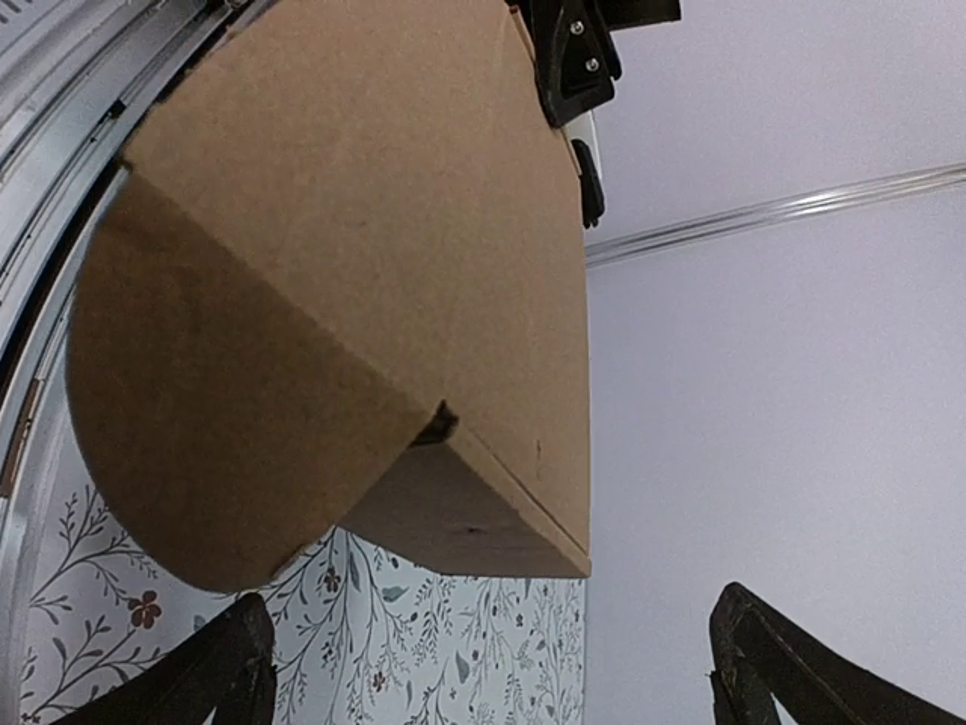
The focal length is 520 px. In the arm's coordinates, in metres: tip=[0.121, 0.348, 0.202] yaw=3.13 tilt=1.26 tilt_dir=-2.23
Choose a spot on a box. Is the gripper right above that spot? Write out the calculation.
Box: at (378, 228)
Where the gripper would land: (111, 569)
Error right in the image ≈ -0.056 m (measured in the arm's xy plane; from this camera angle, the point appears right of the landing spot)
Error up in the image ≈ 0.051 m
Image right, in the arm's axes = (cos(yaw), sin(yaw)) = (cos(3.13), sin(3.13)) = (-1.000, 0.012)
Image up, in the arm's axes = (-sin(yaw), cos(yaw)) = (-0.012, -1.000)
Move = error right × image right + error up × image up = -0.056 × (-1.000, 0.012) + 0.051 × (-0.012, -1.000) = (0.055, -0.052) m
Goal = tip + move = (0.121, 0.348) + (0.055, -0.052) = (0.176, 0.296) m
Distance to move = √(0.055² + (-0.052)²) = 0.076 m
Lined up (within 0.02 m)? 0.076 ≥ 0.02, so no
